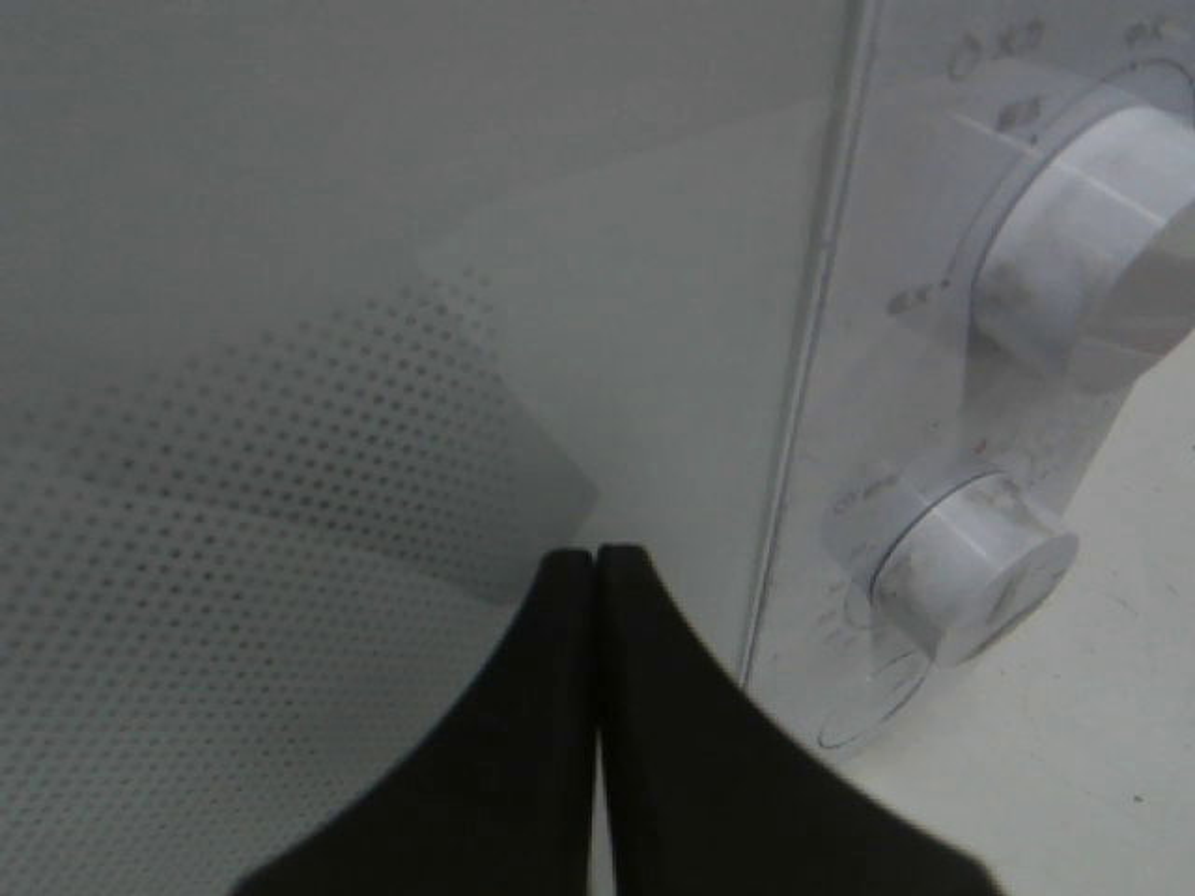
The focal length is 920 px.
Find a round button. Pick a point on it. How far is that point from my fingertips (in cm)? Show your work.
Where the fingertips would meet: at (593, 649), depth ~ 12.1 cm
Round button: at (977, 564), depth ~ 16.7 cm
Forward = object depth - fingertip depth = 16.7 - 12.1 = 4.6 cm
Right of the fingertips ~ 6.9 cm
Down from the fingertips ~ -0.3 cm
Total distance = sqrt(forward**2 + right**2 + down**2) = sqrt(4.6**2 + 6.9**2 + (-0.3)**2) = 8.3 cm
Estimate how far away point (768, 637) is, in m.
0.18
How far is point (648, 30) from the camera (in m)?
0.09
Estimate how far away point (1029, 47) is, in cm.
11.4
